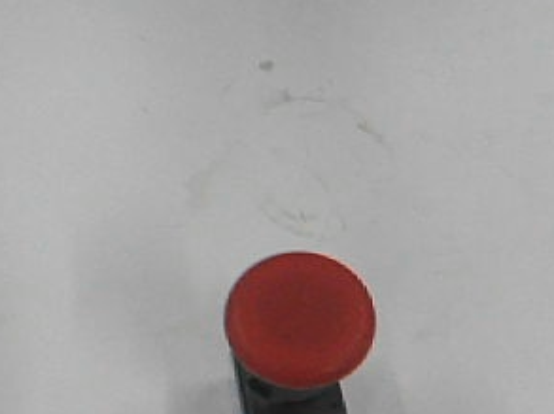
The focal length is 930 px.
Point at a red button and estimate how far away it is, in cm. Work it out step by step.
Pixel: (297, 312)
Edge pixels: (225, 320), (375, 320)
Apparent size = 375 - 225 = 150 px
True size ~ 3.8 cm
Depth = focal length * true size / apparent size = 930 * 3.8 / 150 = 23.6 cm
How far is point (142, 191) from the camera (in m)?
0.343
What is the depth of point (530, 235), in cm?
34.3
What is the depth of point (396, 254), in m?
0.337
